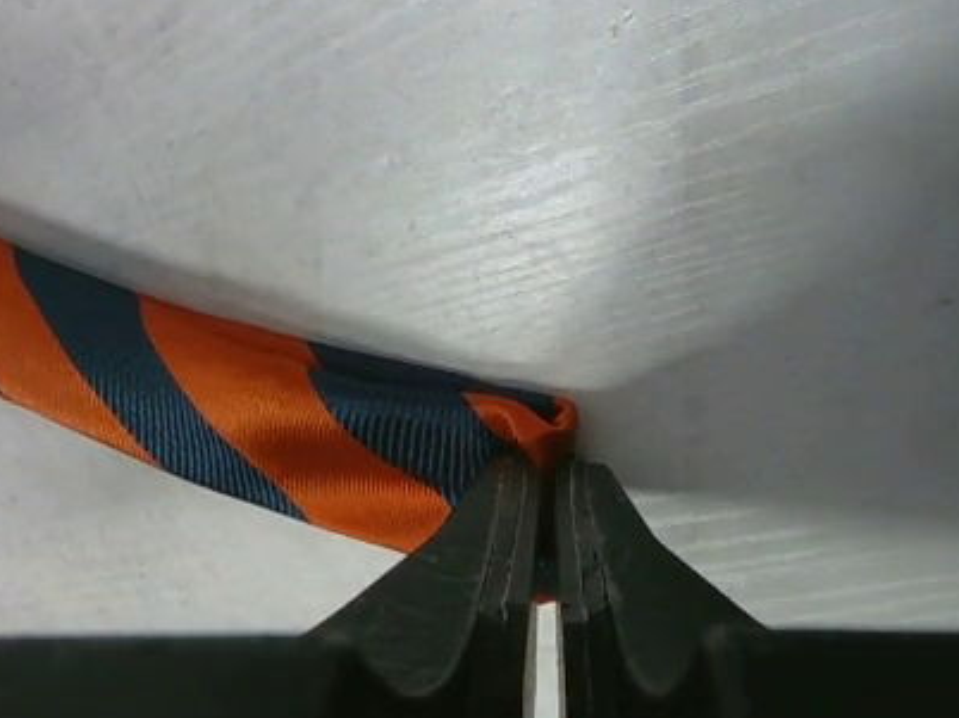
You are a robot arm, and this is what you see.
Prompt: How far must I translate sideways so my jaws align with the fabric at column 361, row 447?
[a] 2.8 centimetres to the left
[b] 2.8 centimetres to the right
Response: [a] 2.8 centimetres to the left

